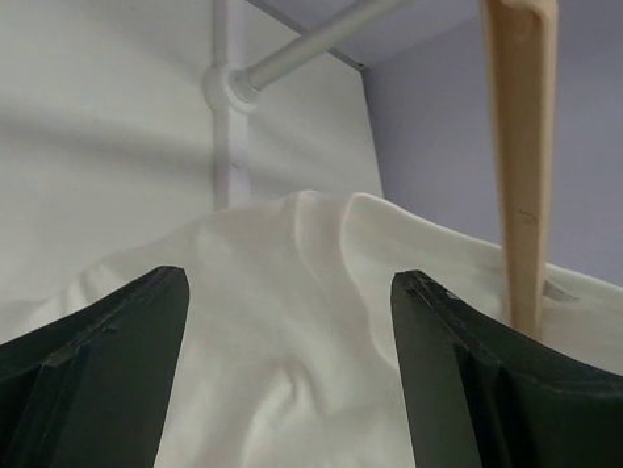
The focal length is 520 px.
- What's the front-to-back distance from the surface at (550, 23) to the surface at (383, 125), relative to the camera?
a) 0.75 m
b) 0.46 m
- a
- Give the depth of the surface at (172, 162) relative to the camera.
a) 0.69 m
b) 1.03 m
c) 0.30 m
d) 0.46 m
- d
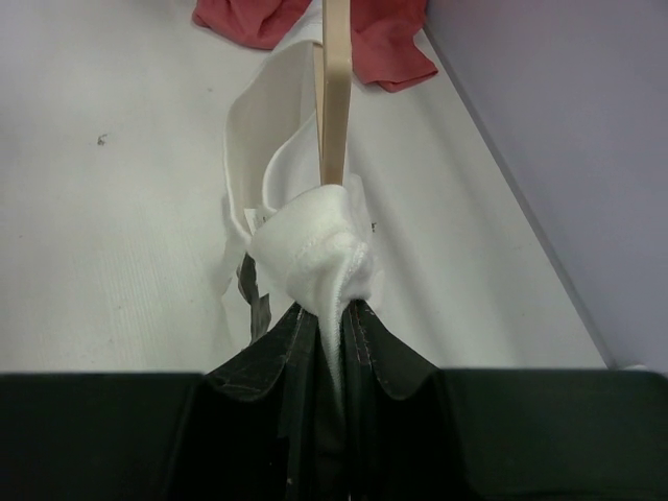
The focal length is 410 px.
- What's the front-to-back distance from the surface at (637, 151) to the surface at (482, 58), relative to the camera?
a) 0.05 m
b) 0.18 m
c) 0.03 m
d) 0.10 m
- b
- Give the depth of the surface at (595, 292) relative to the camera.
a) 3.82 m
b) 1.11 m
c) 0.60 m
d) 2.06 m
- c
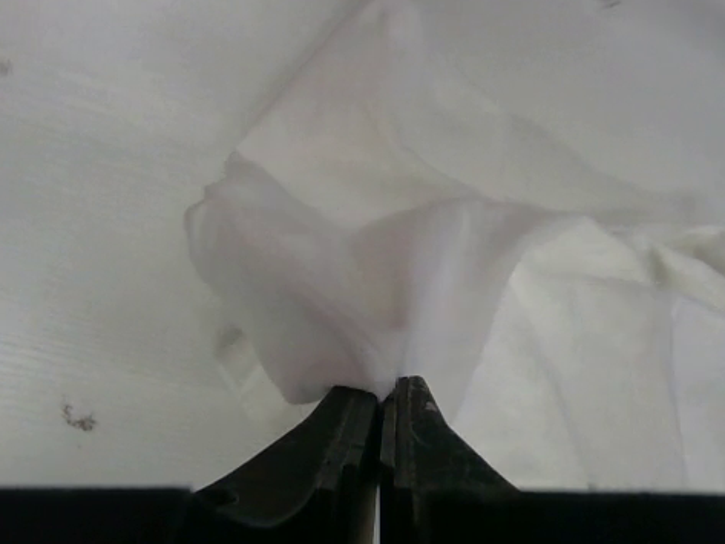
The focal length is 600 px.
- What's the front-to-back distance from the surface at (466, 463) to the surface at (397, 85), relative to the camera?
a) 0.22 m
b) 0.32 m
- a
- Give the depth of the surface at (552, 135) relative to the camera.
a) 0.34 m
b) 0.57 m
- a
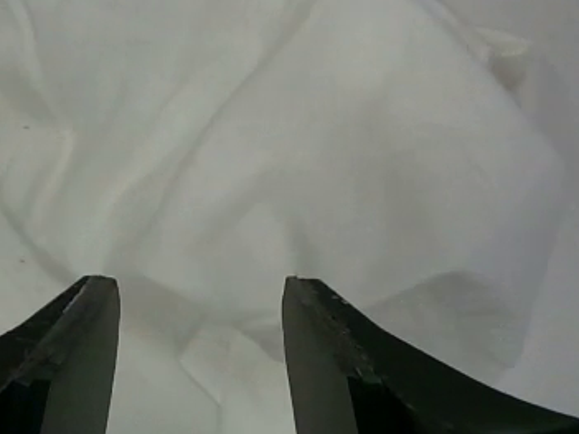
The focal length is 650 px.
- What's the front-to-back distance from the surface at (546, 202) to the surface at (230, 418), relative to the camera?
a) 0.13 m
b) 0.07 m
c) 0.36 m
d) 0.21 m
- b
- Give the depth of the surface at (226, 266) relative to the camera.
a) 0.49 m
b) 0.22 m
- b
